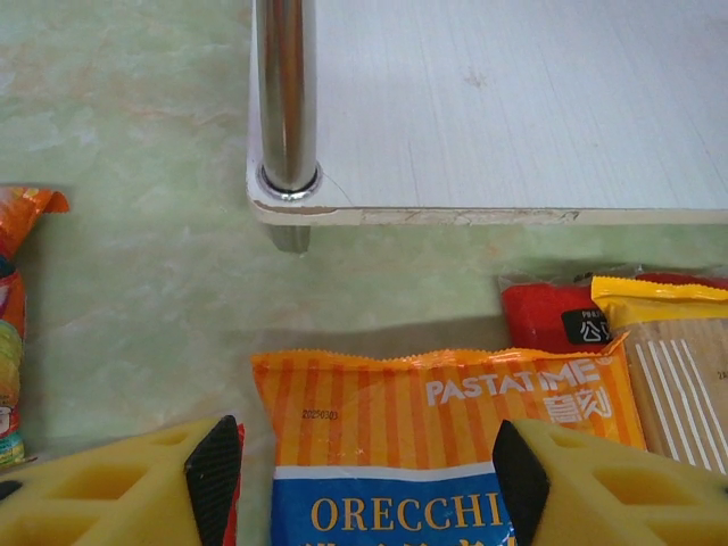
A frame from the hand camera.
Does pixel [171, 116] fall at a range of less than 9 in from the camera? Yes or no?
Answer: no
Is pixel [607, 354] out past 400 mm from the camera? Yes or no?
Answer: no
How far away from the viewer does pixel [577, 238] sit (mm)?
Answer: That's 306 mm.
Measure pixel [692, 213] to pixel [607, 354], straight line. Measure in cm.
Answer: The distance is about 10.8 cm.
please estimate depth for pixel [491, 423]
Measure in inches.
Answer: 7.7 in.
